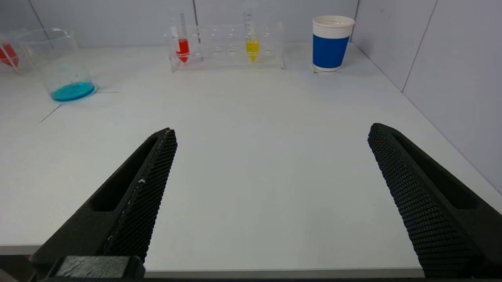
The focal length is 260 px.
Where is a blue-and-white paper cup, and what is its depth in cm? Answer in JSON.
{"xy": [333, 26], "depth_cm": 44.4}
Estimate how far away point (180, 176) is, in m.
0.292
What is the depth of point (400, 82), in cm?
44.1
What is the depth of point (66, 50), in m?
0.401
